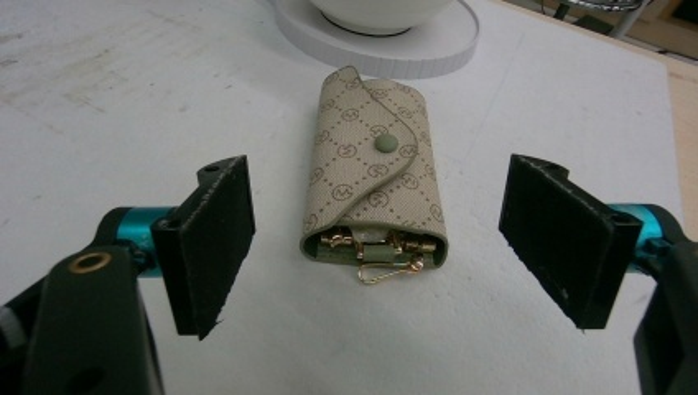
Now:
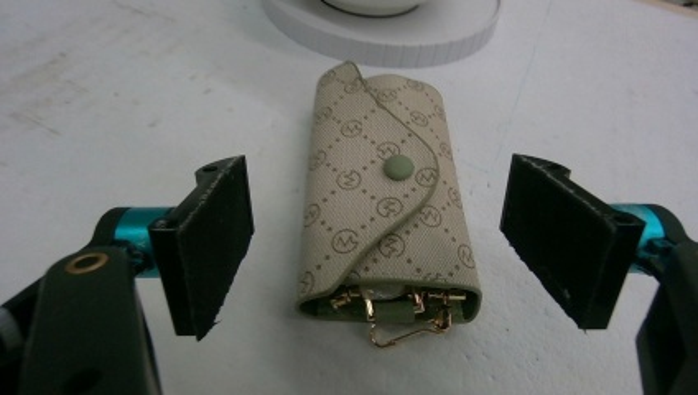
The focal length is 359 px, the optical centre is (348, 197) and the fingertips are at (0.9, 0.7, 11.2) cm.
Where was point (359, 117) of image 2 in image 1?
[357, 107]
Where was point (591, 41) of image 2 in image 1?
[555, 67]
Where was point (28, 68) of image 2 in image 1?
[78, 59]
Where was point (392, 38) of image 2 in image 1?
[386, 53]
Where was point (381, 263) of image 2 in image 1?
[370, 211]
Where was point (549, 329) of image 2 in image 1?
[503, 280]
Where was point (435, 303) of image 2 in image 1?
[411, 252]
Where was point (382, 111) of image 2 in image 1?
[376, 102]
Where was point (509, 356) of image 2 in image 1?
[469, 297]
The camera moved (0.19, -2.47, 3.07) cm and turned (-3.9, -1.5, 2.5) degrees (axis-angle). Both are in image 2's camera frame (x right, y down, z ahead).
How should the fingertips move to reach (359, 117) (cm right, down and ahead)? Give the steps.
Same point in image 1: (357, 107)
Lens distortion: small
Without the rotation = (357, 107) rotated by (3.9, 1.5, -2.5) degrees = (362, 80)
Shift in y = 80 - 117 = -37 px
Pixels from centre = 80 - 197 = -117 px
Depth = (focal length * move down - pixels from centre * move ahead) / shift = (359 * (-2.47) - (-117) * 3.07) / (-37) = (-886.73 - (-359.19)) / (-37) = -527.54 / (-37) = 14.3 cm
Right of the camera = (x - centre x) * depth / focal length = (359 - 348) * 14.3 / 359 = 0.4 cm
Down from the camera = (y - centre y) * depth / focal length = (117 - 197) * 14.3 / 359 = -3.2 cm
From the fingertips = (right, down, depth) - fingertips = (0.4, -3.2, 14.3) - (0.9, 0.7, 11.2) = (-0.5, -3.9, 3.1) cm
Between the fingers? no
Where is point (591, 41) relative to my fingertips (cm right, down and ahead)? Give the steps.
Same point in image 1: (555, 67)
Lens distortion: small
Without the rotation = (555, 67) rotated by (3.9, 1.5, -2.5) degrees = (567, 27)
Shift in x = 567 - 591 = -24 px
Pixels from centre = 567 - 348 = 219 px
Depth = (focal length * move right - pixels from centre * move ahead) / shift = (359 * 0.19 - 219 * 3.07) / (-24) = (68.21 - 672.33) / (-24) = -604.12 / (-24) = 25.2 cm
Right of the camera: about 17.3 cm
Down from the camera: about -11.0 cm
From the fingertips = (right, down, depth) - fingertips = (17.3, -11.0, 25.2) - (0.9, 0.7, 11.2) = (16.4, -11.7, 14.0) cm
Between the fingers? no
